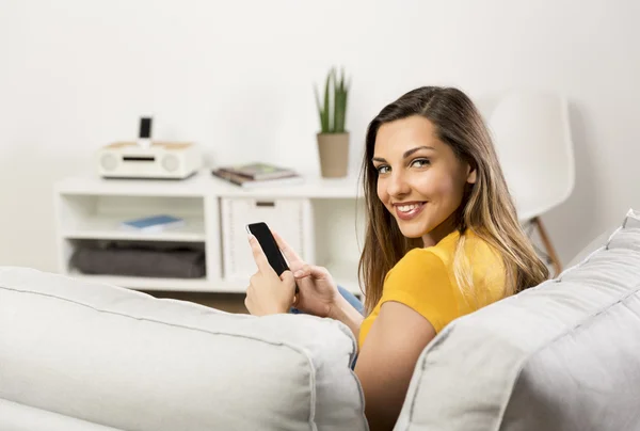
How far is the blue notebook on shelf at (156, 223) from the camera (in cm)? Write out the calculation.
Edges: (124, 227), (180, 217)
Real size ≈ 24.4 cm
Apparent size = sqrt((180 - 124)^2 + (227 - 217)^2) = 57 px
Focal length ≈ 890 px
Depth = focal length * real size / apparent size = 890 * 24.4 / 57 = 381.0 cm
